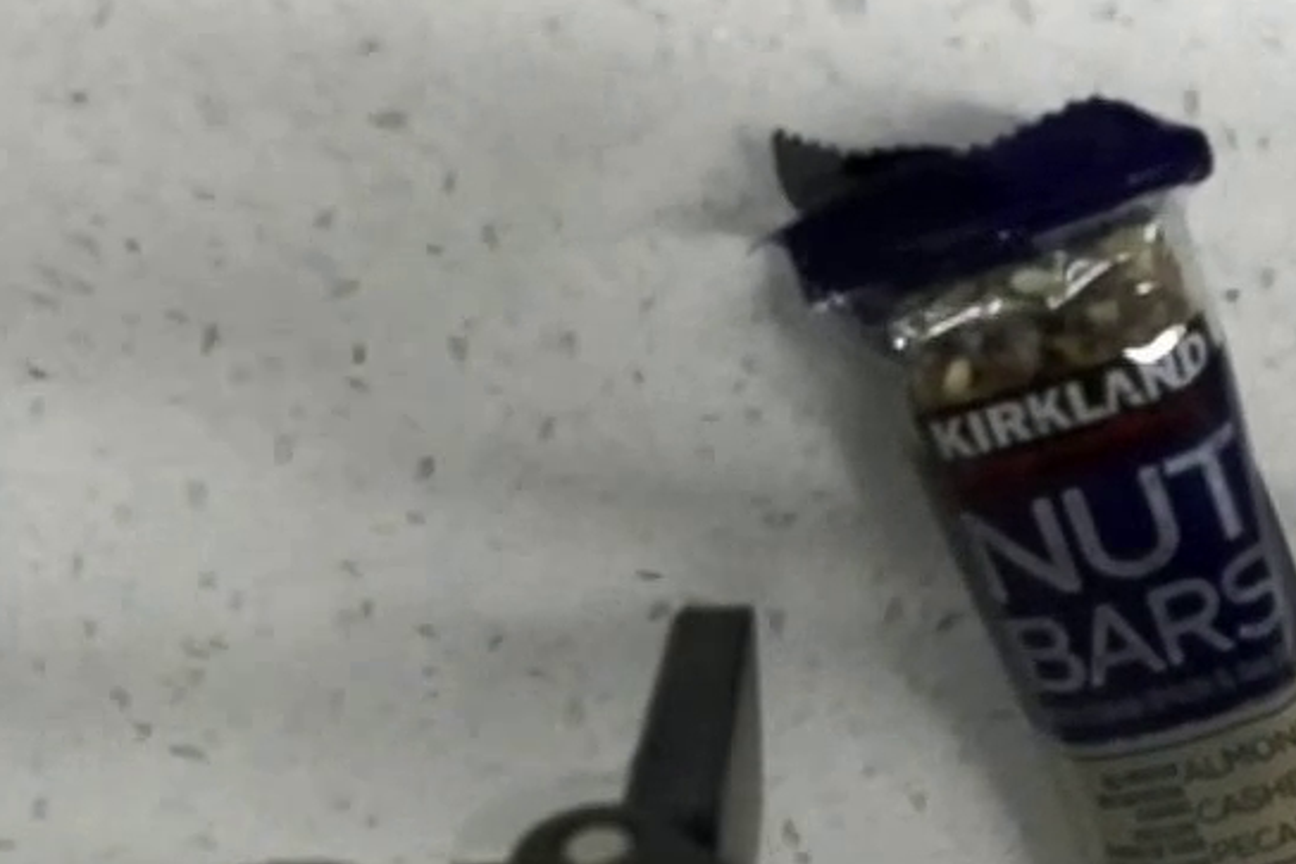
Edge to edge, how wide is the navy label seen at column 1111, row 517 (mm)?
Probably around 33 millimeters.
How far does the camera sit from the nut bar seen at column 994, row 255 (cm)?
Around 17.6 centimeters.
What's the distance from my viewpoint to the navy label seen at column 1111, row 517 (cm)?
The depth is 18.3 centimeters.
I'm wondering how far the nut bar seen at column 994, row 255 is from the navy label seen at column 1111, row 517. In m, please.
Just about 0.030 meters.
